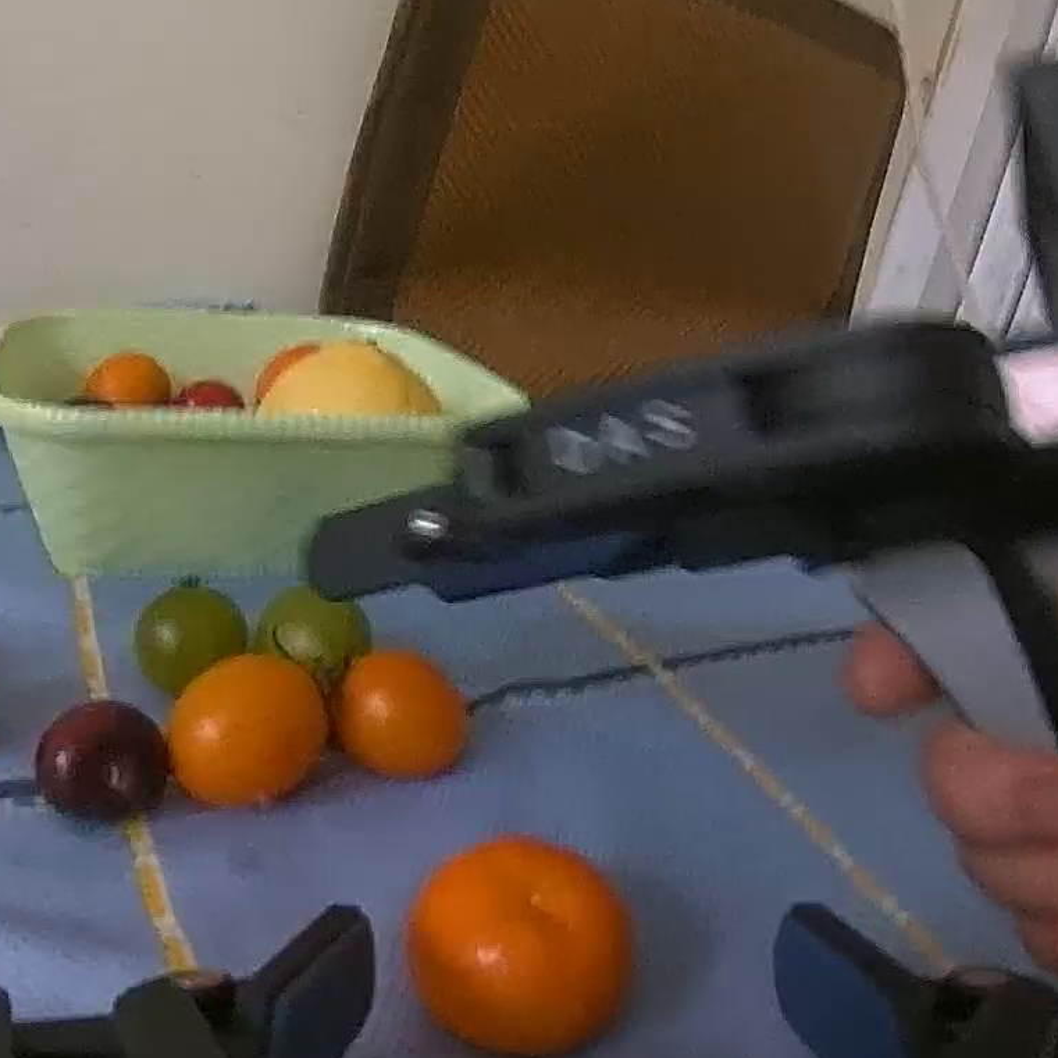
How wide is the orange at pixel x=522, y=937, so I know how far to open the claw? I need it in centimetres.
3.7
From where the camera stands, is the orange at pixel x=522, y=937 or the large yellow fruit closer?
orange
